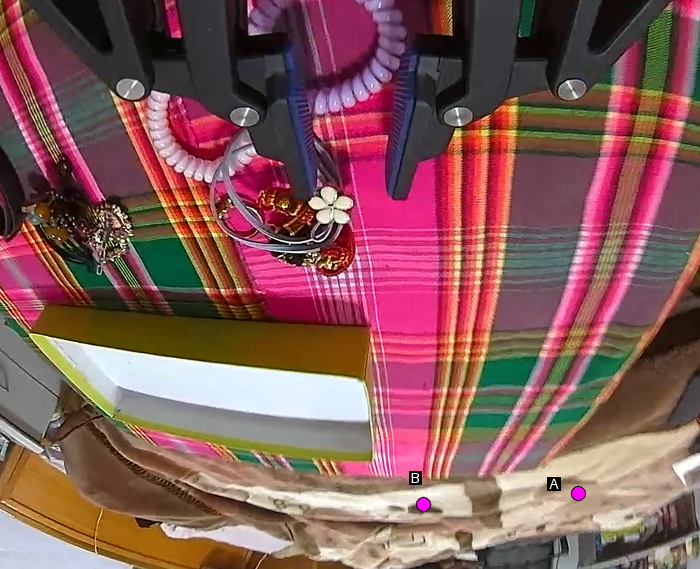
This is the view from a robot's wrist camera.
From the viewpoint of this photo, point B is 701mm away.
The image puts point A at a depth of 612mm.
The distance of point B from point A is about 347mm.
